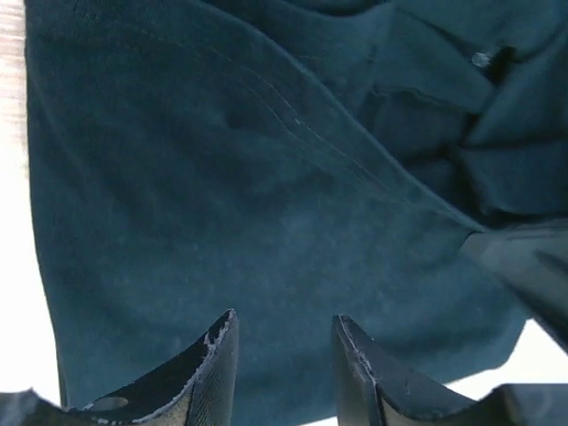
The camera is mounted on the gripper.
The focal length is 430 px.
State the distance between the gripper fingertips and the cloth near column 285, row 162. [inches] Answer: 2.6
